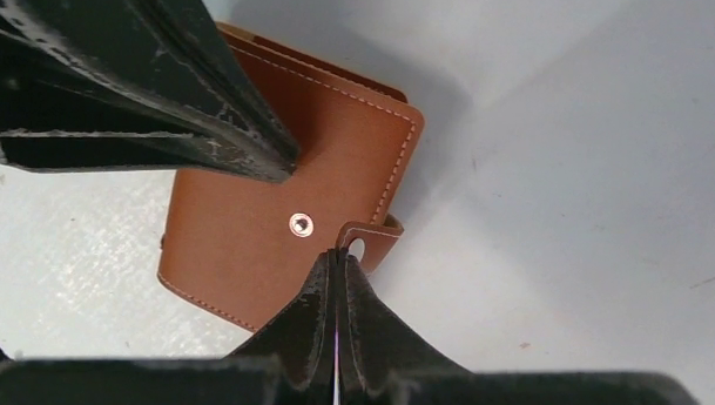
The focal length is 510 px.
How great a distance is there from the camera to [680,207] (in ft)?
0.564

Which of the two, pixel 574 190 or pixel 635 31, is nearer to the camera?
pixel 635 31

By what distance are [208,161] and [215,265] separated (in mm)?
53

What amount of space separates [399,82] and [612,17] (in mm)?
67

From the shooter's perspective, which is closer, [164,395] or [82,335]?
[164,395]

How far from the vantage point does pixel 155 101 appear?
0.343 ft

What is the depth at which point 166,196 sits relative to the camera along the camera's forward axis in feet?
0.675

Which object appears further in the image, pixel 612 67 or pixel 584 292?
pixel 584 292

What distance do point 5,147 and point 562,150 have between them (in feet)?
0.535

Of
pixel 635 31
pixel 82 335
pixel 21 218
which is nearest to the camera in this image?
pixel 635 31

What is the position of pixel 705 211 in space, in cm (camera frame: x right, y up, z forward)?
(11.6, -0.3, 17.1)

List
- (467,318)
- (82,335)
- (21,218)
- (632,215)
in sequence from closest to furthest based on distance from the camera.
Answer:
(632,215) → (467,318) → (21,218) → (82,335)

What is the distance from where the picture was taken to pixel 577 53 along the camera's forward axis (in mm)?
160

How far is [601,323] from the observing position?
19.3 centimetres

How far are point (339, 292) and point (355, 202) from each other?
0.199 ft

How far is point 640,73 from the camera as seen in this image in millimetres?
159

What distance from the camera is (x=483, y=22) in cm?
16.1

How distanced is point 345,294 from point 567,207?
10.5cm

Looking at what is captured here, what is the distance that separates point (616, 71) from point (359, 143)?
0.084 meters

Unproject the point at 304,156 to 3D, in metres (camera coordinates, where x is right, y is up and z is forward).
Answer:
(-0.017, 0.015, 0.166)

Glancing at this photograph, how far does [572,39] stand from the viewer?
0.159 metres

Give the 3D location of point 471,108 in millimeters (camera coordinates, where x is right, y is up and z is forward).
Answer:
(38, 32, 172)

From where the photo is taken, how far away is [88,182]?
0.210 metres
